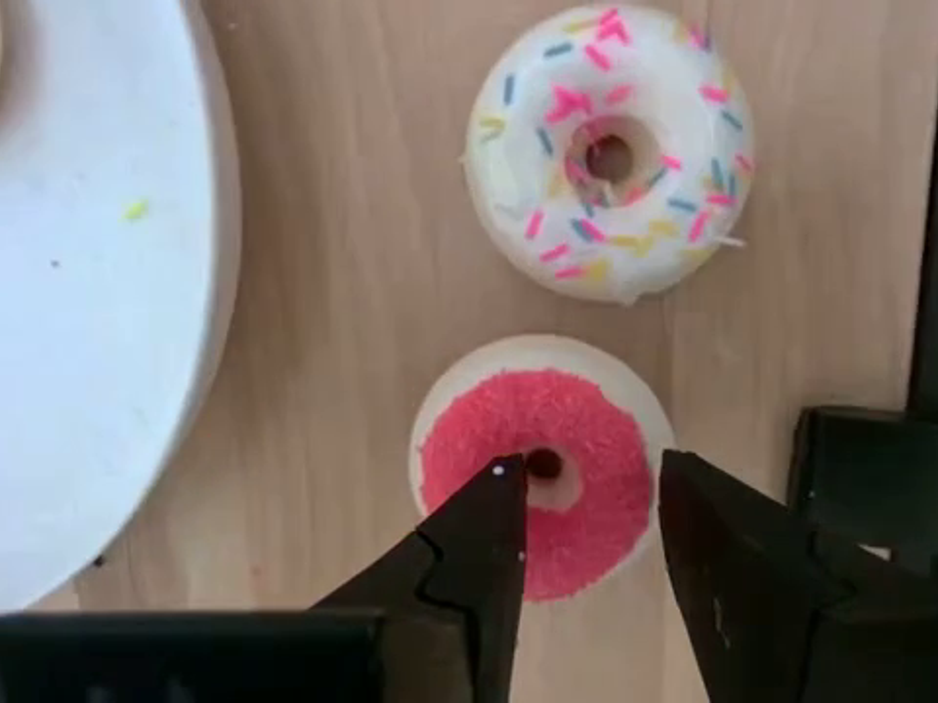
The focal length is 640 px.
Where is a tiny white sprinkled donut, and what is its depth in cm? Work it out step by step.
Position in the image: (608, 159)
Edge pixels: (485, 227), (733, 78)
Size in pixels = √((733 - 485)² + (227 - 78)²) = 289 px
True size ≈ 4.9 cm
Depth = focal length · true size / size in pixels = 640 · 4.9 / 289 = 10.9 cm
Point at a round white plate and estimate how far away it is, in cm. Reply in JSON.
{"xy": [65, 299], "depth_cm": 13.0}
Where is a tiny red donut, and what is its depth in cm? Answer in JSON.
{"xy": [526, 411], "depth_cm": 10.6}
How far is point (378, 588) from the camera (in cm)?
6.2
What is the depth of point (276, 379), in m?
0.140
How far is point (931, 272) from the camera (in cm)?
12.1
